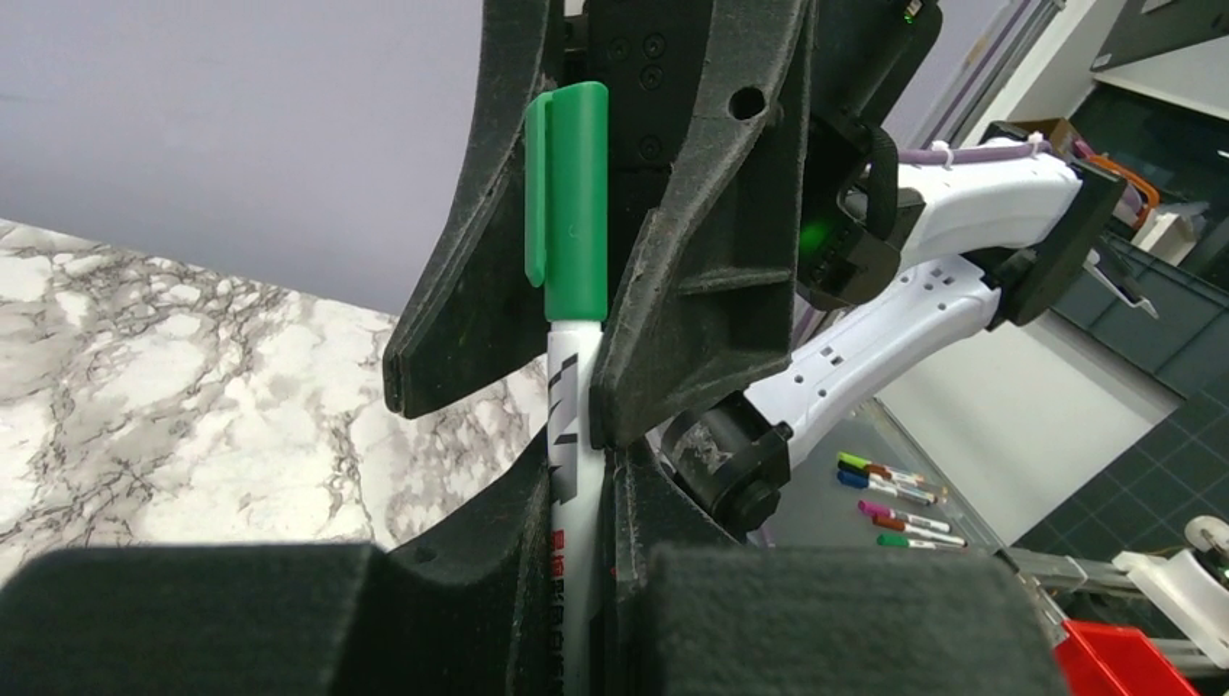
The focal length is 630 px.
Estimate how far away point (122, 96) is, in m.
0.49
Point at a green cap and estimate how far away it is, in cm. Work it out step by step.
Location: (565, 119)
Edge pixels: (565, 319), (566, 87)
Apparent size = sqrt((566 - 565)^2 + (319 - 87)^2) = 232 px
True size ≈ 3.9 cm
Depth = focal length * true size / apparent size = 630 * 3.9 / 232 = 10.6 cm
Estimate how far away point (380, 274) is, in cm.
62.7
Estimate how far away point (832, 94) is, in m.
0.22
